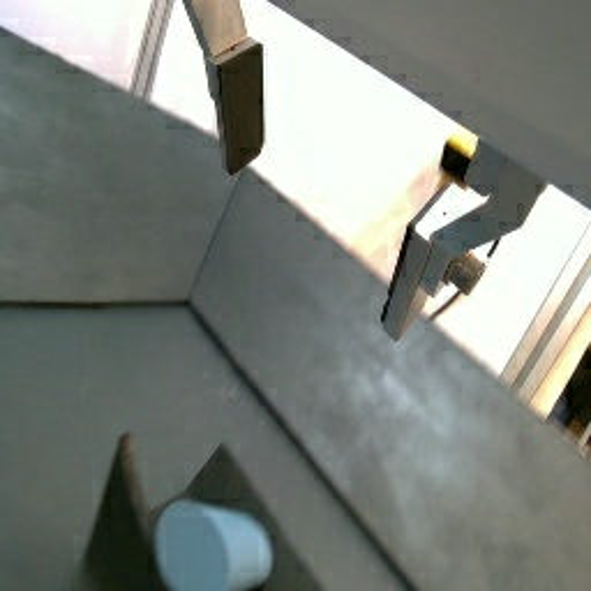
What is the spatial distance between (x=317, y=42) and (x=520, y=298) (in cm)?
45.9

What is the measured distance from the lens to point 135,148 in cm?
45.3

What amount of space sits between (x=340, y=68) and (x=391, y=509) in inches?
20.69

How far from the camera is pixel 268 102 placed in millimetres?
685

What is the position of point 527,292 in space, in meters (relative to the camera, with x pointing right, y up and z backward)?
(0.319, 0.006, -0.478)

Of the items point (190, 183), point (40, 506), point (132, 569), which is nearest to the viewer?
point (132, 569)

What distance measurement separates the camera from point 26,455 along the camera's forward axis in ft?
0.815

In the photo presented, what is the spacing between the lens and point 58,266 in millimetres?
368

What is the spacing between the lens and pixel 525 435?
0.383 m

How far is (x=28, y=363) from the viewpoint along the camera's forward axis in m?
0.304

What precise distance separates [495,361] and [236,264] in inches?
14.80

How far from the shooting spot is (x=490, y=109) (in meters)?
0.066

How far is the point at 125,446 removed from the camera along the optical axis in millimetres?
201

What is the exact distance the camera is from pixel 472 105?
68 mm

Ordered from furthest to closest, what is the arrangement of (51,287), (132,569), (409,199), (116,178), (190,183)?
1. (409,199)
2. (190,183)
3. (116,178)
4. (51,287)
5. (132,569)

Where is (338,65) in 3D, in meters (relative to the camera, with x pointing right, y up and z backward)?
(0.086, 0.302, -0.623)

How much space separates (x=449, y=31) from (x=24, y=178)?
1.342ft

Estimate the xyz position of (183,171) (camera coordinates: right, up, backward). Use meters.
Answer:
(-0.150, 0.135, -0.514)

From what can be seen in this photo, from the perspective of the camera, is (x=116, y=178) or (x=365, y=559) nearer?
(x=365, y=559)

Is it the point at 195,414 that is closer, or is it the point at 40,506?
the point at 40,506

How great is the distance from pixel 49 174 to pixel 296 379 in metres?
0.313

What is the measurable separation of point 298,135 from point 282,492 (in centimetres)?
47.4

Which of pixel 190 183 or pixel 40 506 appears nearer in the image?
pixel 40 506
